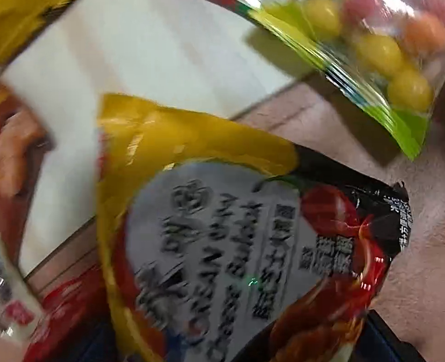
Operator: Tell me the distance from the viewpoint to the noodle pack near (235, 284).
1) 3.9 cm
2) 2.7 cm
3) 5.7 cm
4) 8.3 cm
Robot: 4) 8.3 cm
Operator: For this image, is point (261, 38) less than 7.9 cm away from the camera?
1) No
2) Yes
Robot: 1) No
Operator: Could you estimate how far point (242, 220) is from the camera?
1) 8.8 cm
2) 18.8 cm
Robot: 1) 8.8 cm
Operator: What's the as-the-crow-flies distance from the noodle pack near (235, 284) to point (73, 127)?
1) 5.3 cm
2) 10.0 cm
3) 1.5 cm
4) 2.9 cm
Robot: 2) 10.0 cm
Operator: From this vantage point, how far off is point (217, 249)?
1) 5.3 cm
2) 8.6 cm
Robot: 2) 8.6 cm
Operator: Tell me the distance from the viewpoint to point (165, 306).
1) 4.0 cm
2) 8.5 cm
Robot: 2) 8.5 cm
